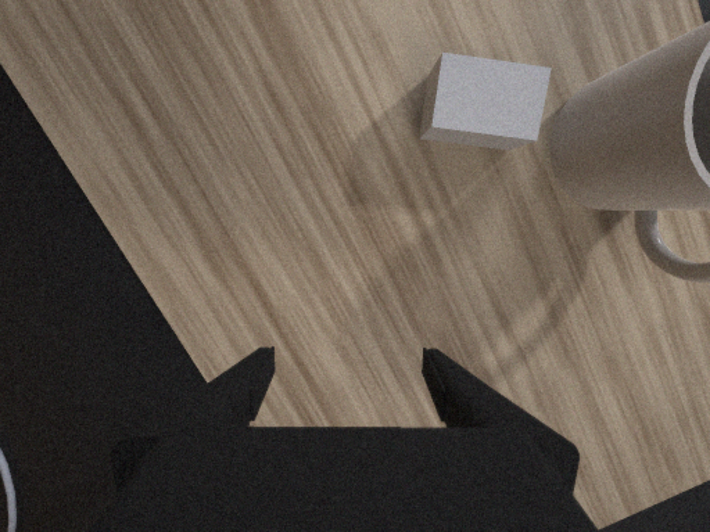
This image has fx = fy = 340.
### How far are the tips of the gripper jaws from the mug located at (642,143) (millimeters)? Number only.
152

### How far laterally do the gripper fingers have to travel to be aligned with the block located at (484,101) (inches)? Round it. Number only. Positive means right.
3

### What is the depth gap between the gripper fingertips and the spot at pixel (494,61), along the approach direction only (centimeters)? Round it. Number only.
5

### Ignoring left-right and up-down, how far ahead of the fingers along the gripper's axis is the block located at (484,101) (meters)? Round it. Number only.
0.05

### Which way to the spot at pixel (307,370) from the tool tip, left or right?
left

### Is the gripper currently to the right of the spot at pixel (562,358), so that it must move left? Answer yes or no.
no

